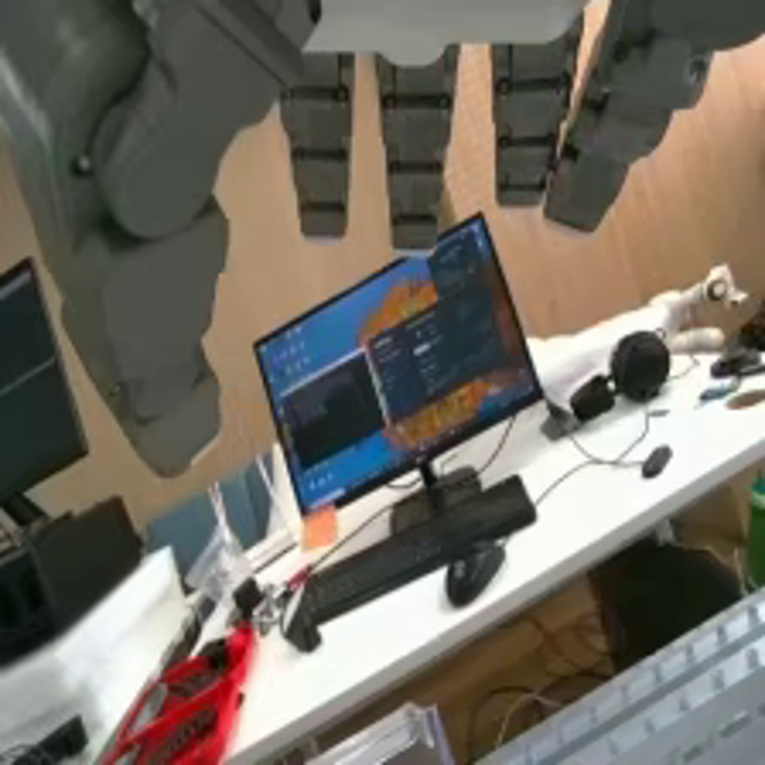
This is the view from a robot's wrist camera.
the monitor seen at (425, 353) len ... 21 in
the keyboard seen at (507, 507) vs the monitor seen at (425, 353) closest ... The keyboard
